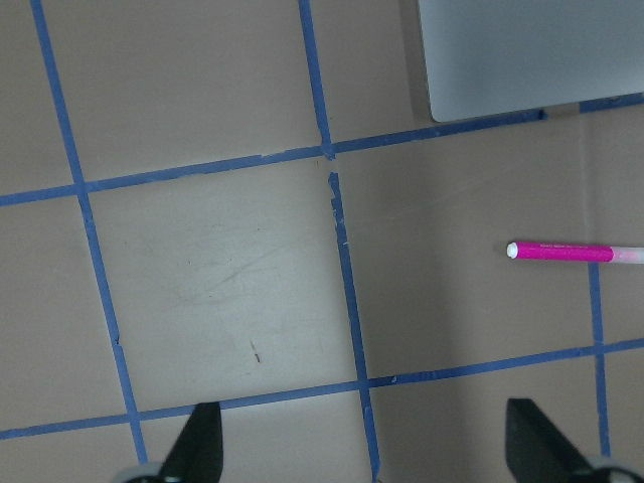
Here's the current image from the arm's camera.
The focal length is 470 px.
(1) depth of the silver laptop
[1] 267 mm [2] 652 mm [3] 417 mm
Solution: [3]
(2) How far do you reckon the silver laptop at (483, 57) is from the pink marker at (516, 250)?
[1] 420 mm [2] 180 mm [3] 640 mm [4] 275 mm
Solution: [2]
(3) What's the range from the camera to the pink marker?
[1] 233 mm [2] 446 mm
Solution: [2]
